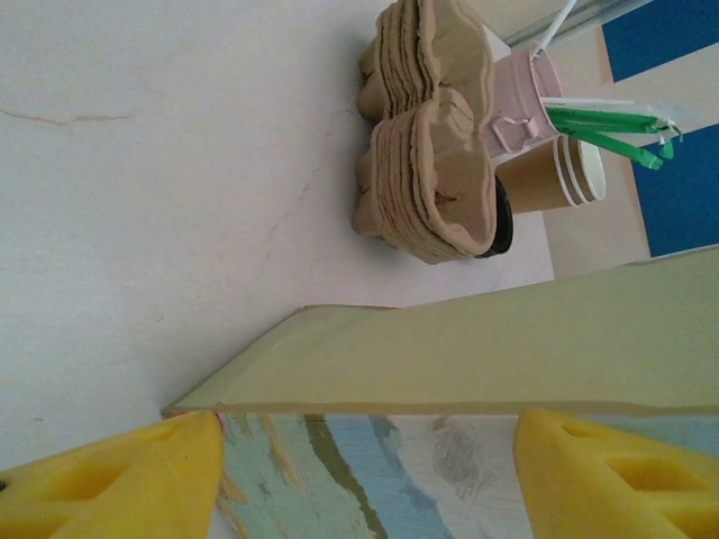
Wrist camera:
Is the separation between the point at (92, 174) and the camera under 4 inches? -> No.
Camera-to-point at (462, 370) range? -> 5.5 inches, roughly.
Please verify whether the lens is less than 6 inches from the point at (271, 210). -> No.
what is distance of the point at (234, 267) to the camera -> Looks like 10.3 inches.
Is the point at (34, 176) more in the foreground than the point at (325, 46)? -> Yes.
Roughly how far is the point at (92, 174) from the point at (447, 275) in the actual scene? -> About 12.7 inches, straight-line.
